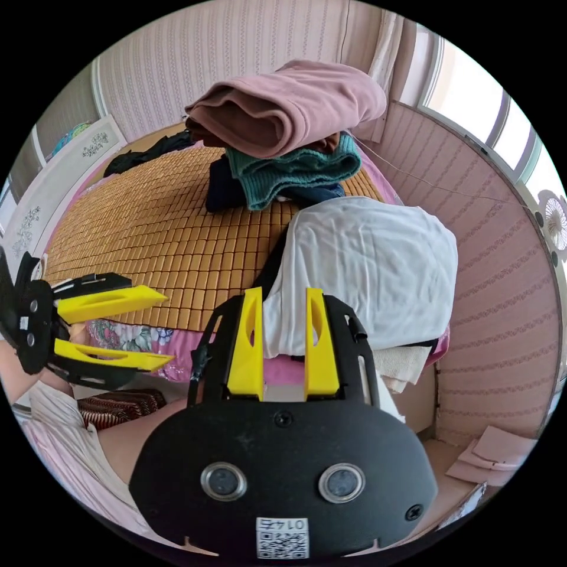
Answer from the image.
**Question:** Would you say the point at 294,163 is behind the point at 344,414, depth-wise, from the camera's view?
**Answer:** Yes.

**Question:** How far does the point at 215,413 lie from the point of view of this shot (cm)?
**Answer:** About 4.4 centimeters.

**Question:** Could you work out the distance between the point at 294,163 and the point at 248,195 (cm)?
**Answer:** About 12.2 centimeters.

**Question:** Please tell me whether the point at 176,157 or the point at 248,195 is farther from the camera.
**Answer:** The point at 176,157.

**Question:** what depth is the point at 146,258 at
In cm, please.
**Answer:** About 32.2 centimeters.

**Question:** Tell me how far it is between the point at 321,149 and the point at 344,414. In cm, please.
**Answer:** About 40.5 centimeters.

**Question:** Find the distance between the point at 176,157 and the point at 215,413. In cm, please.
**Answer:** About 100.0 centimeters.

